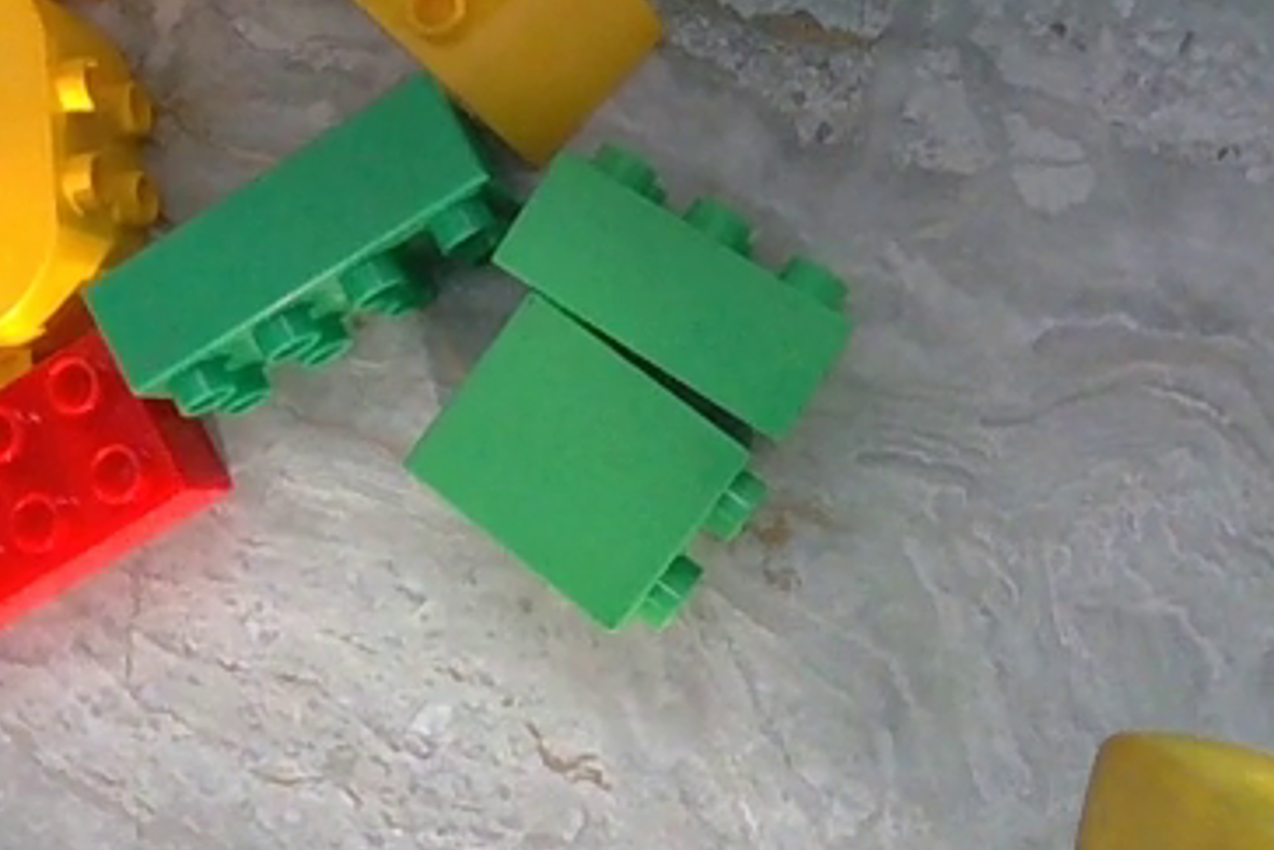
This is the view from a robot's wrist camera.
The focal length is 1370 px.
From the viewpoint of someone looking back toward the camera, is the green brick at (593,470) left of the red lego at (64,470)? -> yes
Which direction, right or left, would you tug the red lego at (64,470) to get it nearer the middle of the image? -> right
